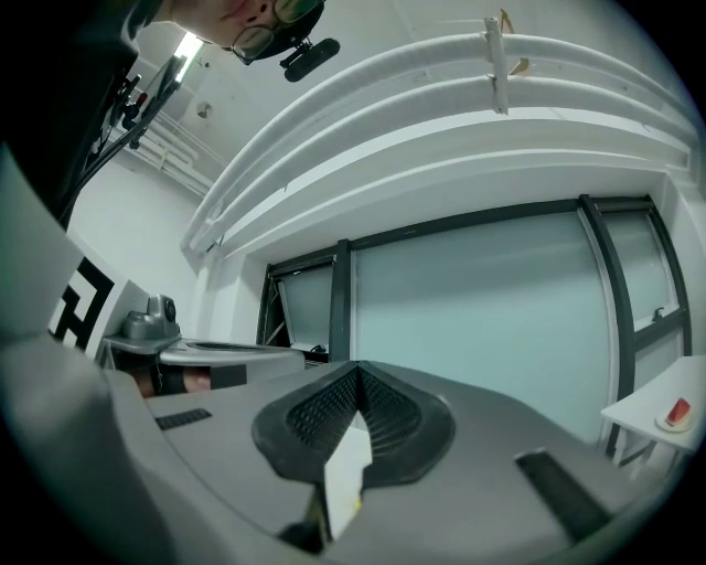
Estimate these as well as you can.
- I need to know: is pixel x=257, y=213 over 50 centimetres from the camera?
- Yes
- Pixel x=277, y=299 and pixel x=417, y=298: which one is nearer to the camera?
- Pixel x=417, y=298
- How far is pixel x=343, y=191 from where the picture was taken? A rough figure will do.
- 90 centimetres
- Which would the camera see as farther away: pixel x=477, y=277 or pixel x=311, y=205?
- Pixel x=311, y=205
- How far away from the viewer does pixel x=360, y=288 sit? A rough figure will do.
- 102 centimetres
